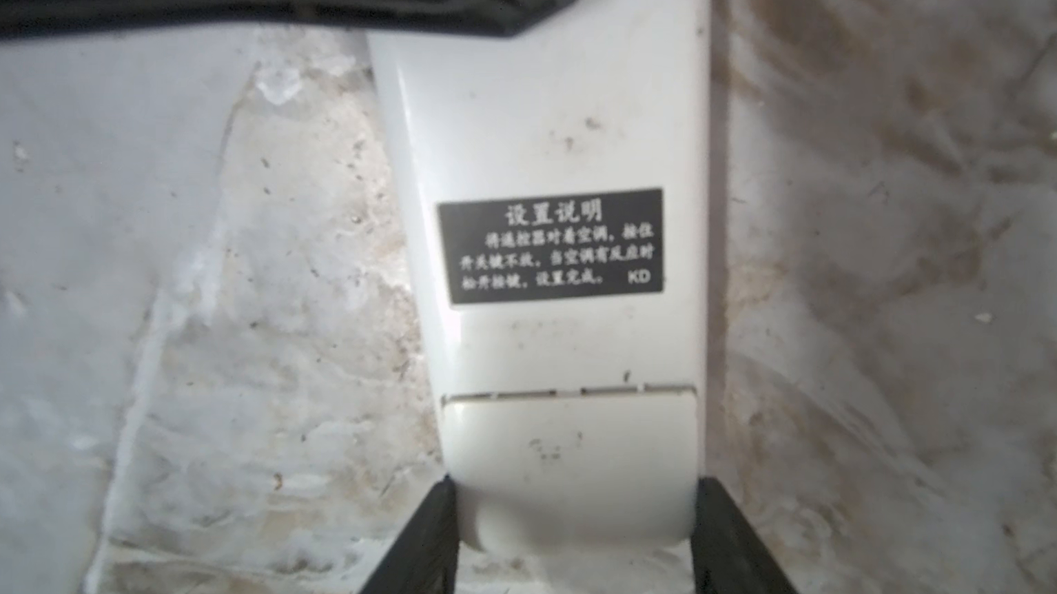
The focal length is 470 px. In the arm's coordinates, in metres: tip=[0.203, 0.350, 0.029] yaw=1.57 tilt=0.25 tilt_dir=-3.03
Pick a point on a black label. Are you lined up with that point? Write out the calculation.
Black label: pixel (569, 244)
Where the gripper would land: (569, 504)
Offset right in the picture ≈ 0.000 m
Offset up in the picture ≈ 0.052 m
Picture right, in the arm's axes = (cos(yaw), sin(yaw)) = (cos(1.57), sin(1.57)) = (0.001, 1.000)
Picture up, in the arm's axes = (-sin(yaw), cos(yaw)) = (-1.000, 0.001)
Move = offset right * picture right + offset up * picture up = 0.000 * (0.001, 1.000) + 0.052 * (-1.000, 0.001) = (-0.052, 0.000) m
Goal = tip + move = (0.203, 0.350) + (-0.052, 0.000) = (0.151, 0.350) m
Length of the move = sqrt((-0.052)^2 + 0.000^2) = 0.052 m
Lined up (within 0.02 m)? 0.052 >= 0.02, so no
